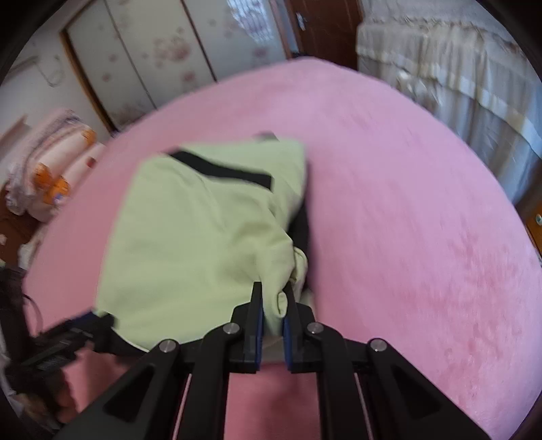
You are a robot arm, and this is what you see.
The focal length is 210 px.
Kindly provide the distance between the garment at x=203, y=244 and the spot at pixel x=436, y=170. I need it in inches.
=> 11.9 in.
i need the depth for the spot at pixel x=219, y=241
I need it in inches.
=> 6.8 in.
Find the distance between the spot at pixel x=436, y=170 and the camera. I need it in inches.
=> 8.1 in.
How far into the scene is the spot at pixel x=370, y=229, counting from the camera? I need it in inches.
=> 7.5 in.
